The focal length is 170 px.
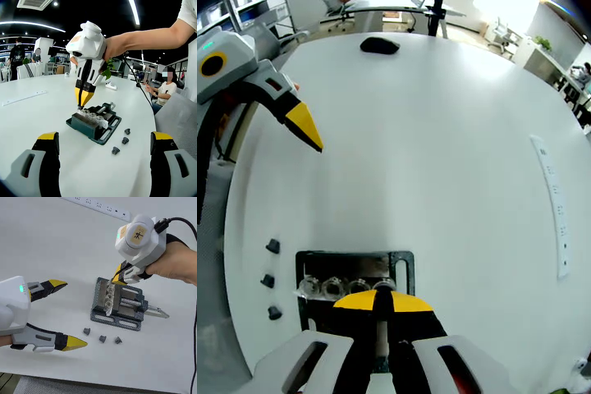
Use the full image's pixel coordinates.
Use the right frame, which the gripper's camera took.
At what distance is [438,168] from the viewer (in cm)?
22.7

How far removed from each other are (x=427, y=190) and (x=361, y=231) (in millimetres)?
96

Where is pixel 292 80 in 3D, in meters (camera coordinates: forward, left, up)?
(0.275, 0.216, 0.269)

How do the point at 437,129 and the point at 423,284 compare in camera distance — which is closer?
the point at 423,284

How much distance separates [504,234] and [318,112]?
338 millimetres

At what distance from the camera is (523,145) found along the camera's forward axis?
0.872ft

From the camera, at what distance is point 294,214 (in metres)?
0.192

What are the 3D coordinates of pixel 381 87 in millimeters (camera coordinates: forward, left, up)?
(271, 19, 199)

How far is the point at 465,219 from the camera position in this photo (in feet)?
0.687

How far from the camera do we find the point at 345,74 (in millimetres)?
280

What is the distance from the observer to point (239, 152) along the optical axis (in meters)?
0.213

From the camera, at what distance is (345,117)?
0.795ft

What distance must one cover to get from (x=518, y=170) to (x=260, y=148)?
1.425ft

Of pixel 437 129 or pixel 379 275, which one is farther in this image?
pixel 437 129

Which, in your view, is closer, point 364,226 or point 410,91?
point 364,226

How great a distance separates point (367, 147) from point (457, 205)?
0.141 metres

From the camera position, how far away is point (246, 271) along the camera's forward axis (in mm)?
160
